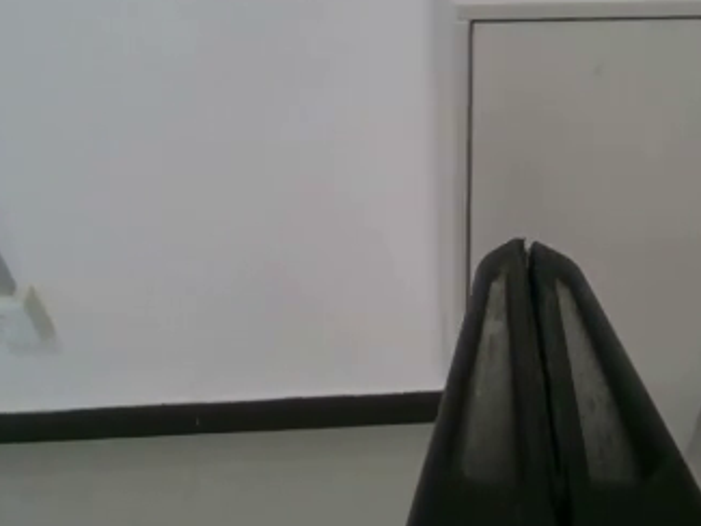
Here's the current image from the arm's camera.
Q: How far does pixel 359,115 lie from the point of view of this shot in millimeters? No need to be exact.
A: About 878 mm
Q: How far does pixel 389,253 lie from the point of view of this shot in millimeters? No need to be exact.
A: About 1003 mm
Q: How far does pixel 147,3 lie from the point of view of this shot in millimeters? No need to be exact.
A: About 819 mm
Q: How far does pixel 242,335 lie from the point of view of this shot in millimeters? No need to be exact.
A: About 1118 mm
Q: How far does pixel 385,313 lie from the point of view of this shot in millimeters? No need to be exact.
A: About 1079 mm
